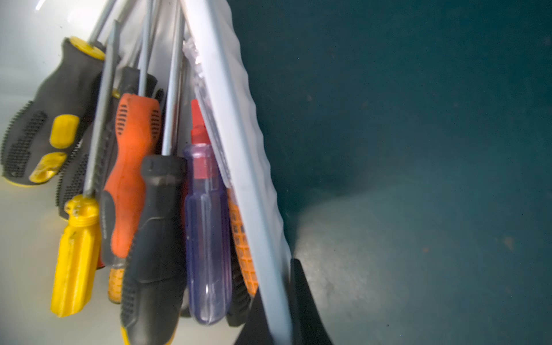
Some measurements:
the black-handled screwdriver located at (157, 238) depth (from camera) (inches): 3.5
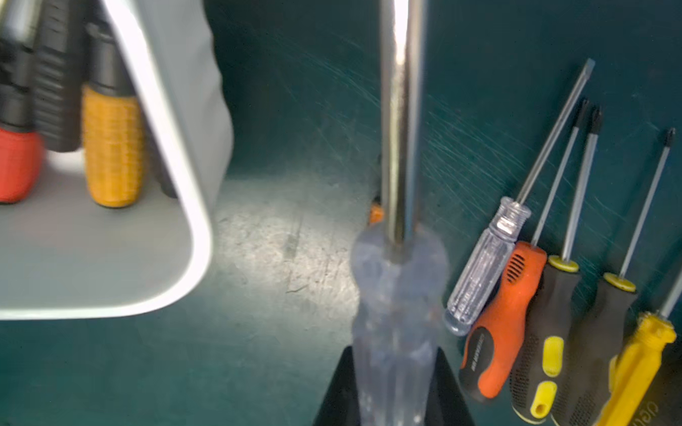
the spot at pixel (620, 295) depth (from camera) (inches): 6.2
